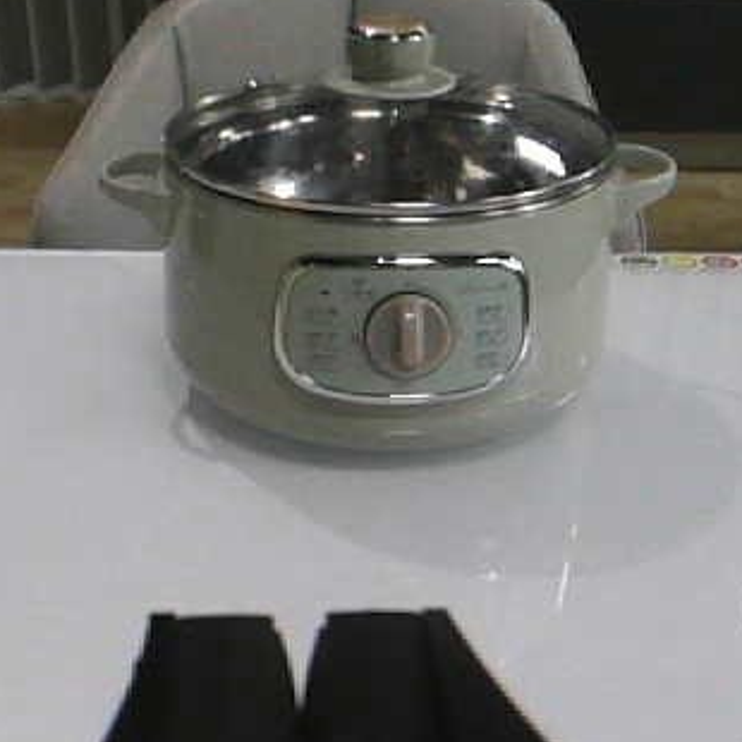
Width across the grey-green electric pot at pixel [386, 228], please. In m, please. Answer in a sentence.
To fit around the grey-green electric pot at pixel [386, 228], the fingers should spread 0.251 m.

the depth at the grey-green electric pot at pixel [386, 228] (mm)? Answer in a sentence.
Relative to the camera, the grey-green electric pot at pixel [386, 228] sits at a depth of 525 mm.

